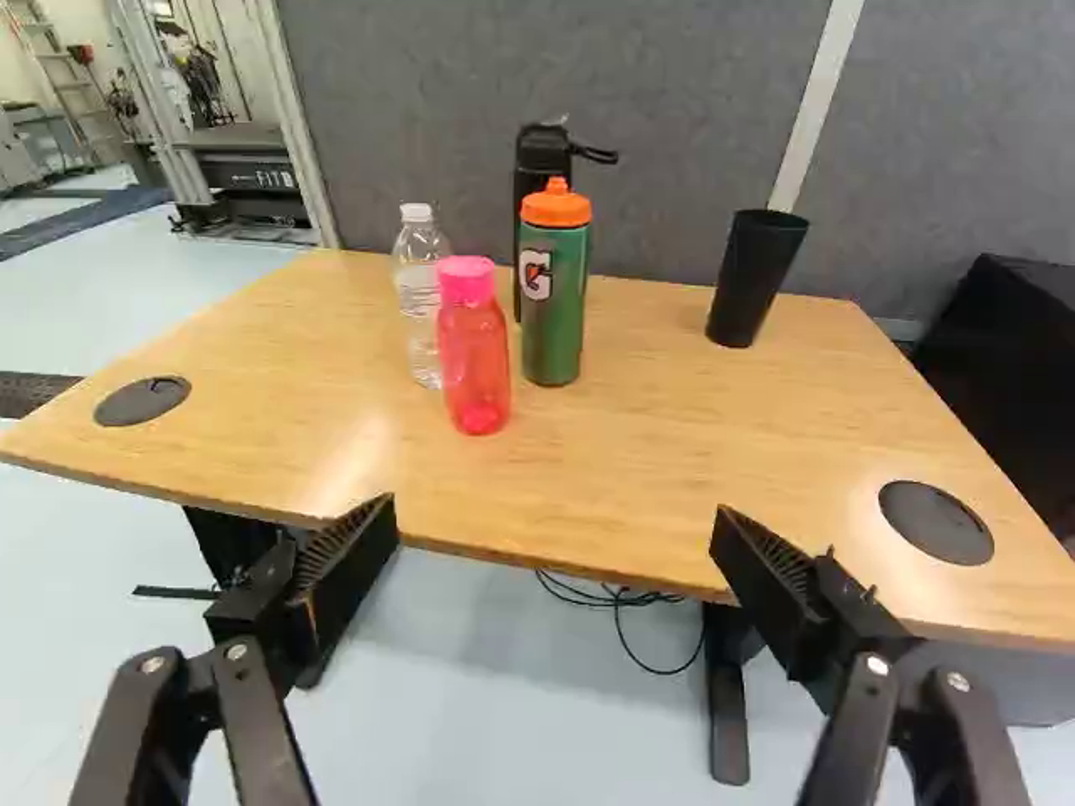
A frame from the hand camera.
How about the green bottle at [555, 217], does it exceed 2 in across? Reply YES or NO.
YES
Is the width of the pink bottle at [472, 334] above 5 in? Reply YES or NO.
NO
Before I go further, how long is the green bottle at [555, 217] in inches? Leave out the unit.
8.5
